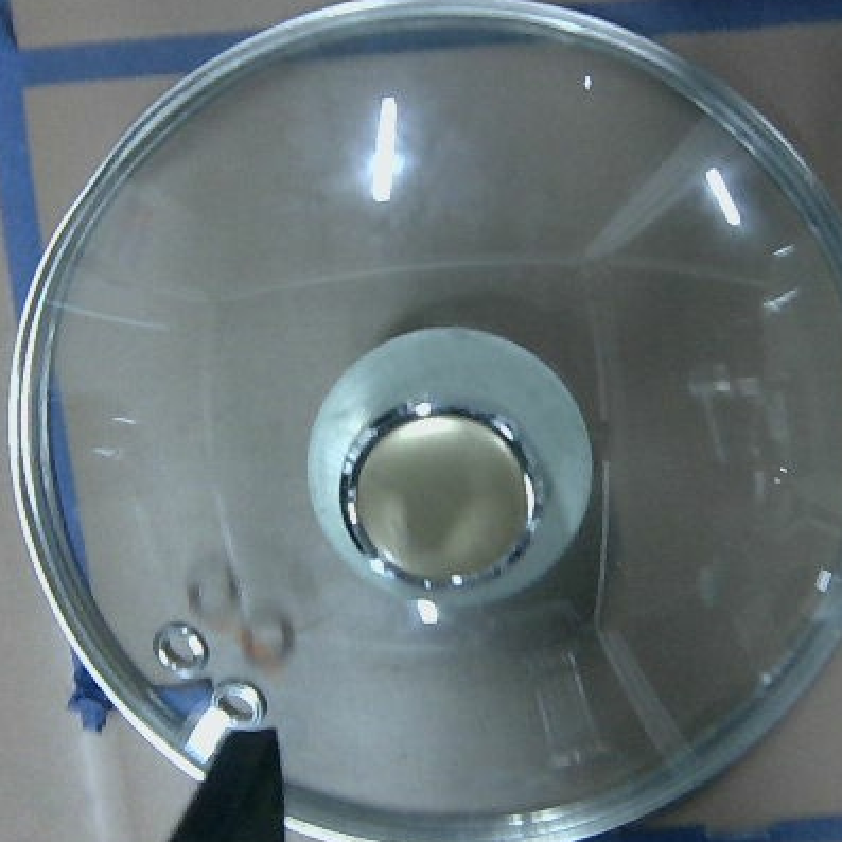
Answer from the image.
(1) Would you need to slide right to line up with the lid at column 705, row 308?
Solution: yes
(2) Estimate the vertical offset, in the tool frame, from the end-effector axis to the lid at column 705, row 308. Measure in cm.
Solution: 6.9 cm up
